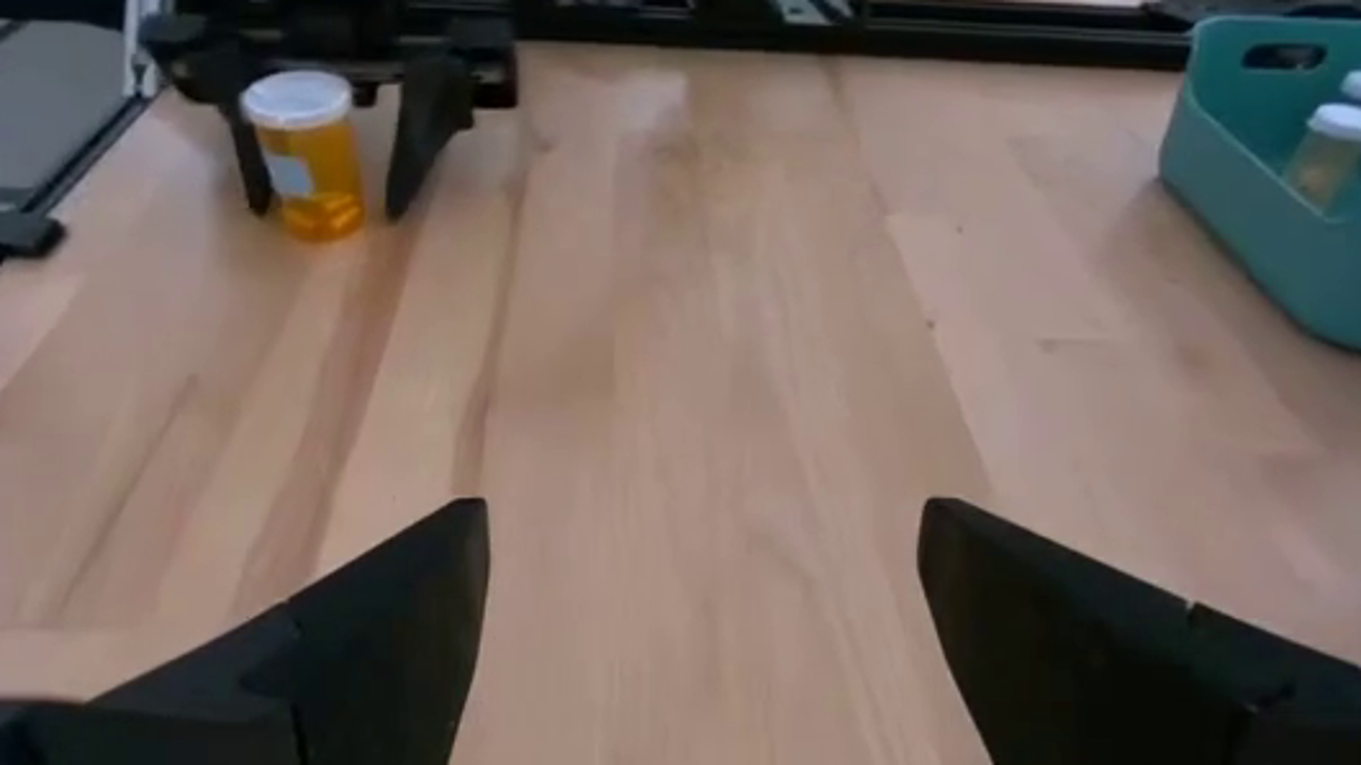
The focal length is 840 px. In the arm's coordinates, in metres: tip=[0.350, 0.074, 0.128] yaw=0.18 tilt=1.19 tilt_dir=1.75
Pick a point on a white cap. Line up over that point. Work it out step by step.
White cap: pixel (296, 101)
Going straight down, the gripper lands: below the image
Error right in the image ≈ -0.154 m
Error up in the image ≈ 0.282 m
Image right, in the arm's axes = (cos(yaw), sin(yaw)) = (cos(0.18), sin(0.18)) = (0.984, 0.179)
Image up, in the arm's axes = (-sin(yaw), cos(yaw)) = (-0.179, 0.984)
Move = error right × image right + error up × image up = -0.154 × (0.984, 0.179) + 0.282 × (-0.179, 0.984) = (-0.202, 0.250) m
New position = tip + move = (0.350, 0.074) + (-0.202, 0.250) = (0.148, 0.324) m
Length of the move = √((-0.202)² + 0.250²) = 0.321 m
Lined up before the move (within 0.02 m)? 0.321 ≥ 0.02, so no
